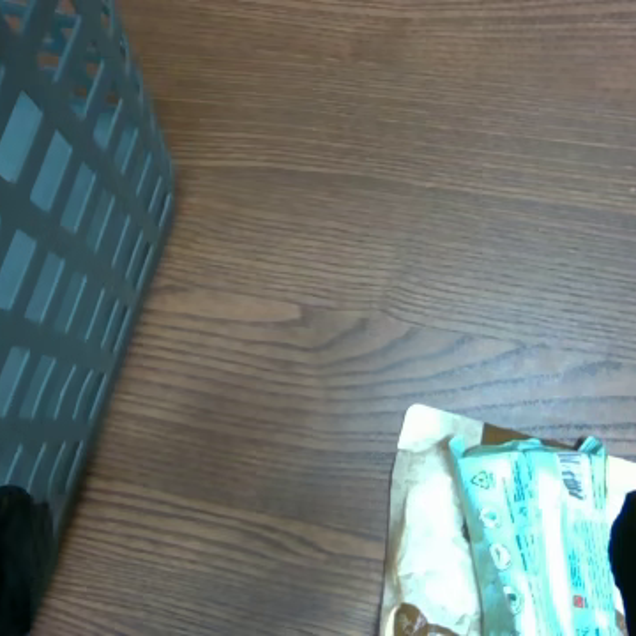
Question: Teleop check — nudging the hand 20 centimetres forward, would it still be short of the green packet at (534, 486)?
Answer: No

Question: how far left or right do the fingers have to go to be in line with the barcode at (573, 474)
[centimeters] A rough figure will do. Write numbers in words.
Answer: Thirteen centimetres right

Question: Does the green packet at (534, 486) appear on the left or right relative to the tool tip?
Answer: Right

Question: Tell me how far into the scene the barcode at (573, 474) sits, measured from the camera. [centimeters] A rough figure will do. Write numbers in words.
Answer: Twenty-nine centimetres

